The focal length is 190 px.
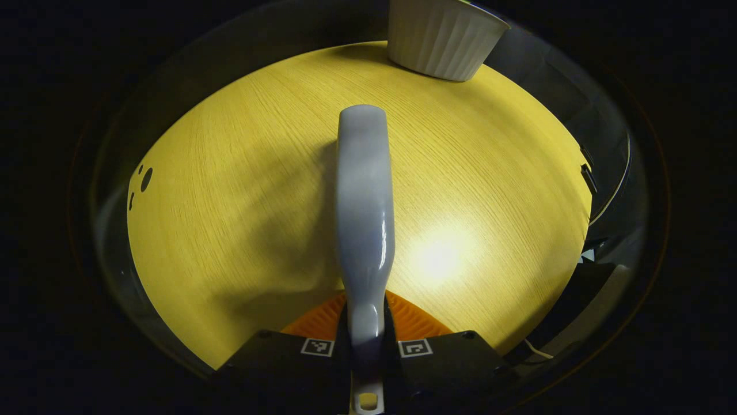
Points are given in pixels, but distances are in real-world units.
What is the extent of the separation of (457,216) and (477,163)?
80 mm

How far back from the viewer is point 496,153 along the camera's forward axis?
18.6 centimetres

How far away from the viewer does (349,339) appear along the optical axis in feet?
0.244

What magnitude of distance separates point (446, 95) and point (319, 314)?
0.317 m

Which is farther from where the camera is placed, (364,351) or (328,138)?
(328,138)

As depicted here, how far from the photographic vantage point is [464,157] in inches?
7.01

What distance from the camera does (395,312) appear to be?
0.320 ft

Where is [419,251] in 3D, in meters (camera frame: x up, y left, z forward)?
(-0.040, -0.045, 0.153)

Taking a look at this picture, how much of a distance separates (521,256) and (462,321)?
11.5 cm

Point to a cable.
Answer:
(616, 192)

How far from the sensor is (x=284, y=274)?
13.8 centimetres

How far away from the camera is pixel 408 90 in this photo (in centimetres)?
19.3

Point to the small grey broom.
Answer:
[364, 196]

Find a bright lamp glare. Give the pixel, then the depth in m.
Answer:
(438, 256), 0.153 m

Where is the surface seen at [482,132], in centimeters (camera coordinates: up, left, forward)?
(11.9, -15.3, 19.1)

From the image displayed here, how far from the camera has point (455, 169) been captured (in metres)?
0.173

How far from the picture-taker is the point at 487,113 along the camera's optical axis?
20.3cm

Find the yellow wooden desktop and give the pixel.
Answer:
[242, 190]

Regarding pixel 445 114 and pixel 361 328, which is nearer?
pixel 361 328

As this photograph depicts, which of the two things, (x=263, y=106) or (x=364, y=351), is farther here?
(x=263, y=106)

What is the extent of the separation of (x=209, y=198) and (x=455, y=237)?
0.255 metres

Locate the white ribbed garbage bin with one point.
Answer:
(440, 37)
